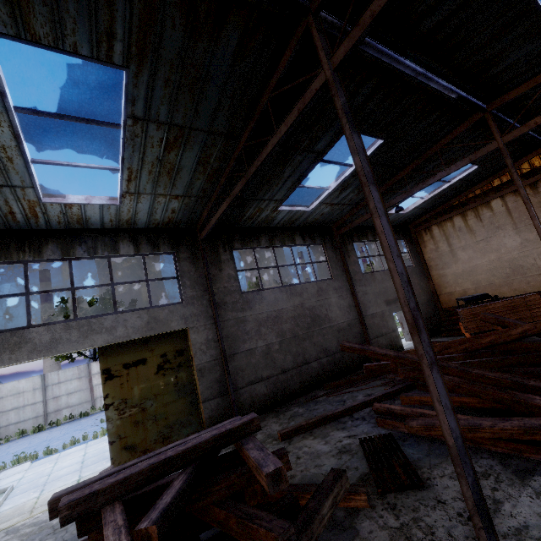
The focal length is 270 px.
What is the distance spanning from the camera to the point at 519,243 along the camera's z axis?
595 inches

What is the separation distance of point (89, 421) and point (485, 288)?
88.1 feet

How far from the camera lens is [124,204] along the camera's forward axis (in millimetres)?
8688

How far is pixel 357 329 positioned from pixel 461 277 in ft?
29.0

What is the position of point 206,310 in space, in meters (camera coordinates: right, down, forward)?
(-2.50, 1.57, 10.59)

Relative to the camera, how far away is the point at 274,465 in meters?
3.21

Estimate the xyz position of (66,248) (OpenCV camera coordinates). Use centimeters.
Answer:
(-667, -73, 884)

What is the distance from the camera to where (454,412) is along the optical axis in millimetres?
3703

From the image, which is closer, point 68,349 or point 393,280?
point 393,280

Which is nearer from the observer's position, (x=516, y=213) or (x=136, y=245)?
(x=136, y=245)

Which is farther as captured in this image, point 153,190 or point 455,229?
point 455,229

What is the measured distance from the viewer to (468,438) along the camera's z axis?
217 inches

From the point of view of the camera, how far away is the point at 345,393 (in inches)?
416

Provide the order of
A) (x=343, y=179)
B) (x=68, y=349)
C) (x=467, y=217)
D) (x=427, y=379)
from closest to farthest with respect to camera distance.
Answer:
(x=427, y=379)
(x=68, y=349)
(x=343, y=179)
(x=467, y=217)

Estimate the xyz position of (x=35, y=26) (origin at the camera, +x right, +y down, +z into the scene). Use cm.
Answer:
(-363, -378, 419)

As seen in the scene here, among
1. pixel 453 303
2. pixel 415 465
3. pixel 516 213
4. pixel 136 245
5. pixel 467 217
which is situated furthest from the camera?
pixel 453 303

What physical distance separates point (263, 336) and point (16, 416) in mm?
20344

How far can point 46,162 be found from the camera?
21.5 ft

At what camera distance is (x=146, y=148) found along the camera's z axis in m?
6.91

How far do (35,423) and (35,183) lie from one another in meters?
21.0

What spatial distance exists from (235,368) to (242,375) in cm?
41

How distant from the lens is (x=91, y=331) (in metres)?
8.55

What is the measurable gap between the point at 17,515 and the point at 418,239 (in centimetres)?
2339
